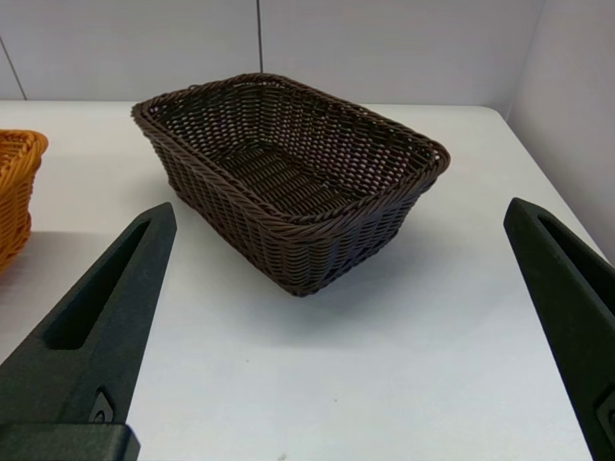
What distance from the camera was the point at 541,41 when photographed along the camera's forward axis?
0.618 metres

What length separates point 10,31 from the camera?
2.149 feet

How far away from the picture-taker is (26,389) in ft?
0.226

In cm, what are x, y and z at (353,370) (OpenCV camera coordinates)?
(3.3, 10.3, 31.7)

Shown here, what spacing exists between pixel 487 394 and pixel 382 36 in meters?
0.529

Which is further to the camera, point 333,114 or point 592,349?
point 333,114

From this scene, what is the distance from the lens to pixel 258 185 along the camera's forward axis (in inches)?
19.70

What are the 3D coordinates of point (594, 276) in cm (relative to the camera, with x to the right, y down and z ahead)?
(6.2, 1.0, 9.3)

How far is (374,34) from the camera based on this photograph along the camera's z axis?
0.642 m

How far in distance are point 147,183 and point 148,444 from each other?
1.073ft

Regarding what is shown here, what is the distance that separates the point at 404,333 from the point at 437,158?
153 millimetres

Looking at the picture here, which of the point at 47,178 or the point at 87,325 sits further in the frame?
the point at 47,178

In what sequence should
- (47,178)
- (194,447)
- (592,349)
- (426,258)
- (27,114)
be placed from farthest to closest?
1. (27,114)
2. (47,178)
3. (426,258)
4. (194,447)
5. (592,349)

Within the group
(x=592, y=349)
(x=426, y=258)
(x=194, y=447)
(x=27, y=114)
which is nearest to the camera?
(x=592, y=349)

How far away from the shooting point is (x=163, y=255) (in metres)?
0.115

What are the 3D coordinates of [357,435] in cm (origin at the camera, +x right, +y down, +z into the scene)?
(3.2, 13.3, 27.9)

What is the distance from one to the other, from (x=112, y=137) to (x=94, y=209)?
184 millimetres

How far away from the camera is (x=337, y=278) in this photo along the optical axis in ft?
1.278

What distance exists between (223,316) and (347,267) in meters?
0.113

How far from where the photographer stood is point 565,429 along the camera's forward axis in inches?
11.04

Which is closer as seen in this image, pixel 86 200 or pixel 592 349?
pixel 592 349

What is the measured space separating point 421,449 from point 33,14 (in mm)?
764

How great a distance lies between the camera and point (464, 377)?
0.311 metres
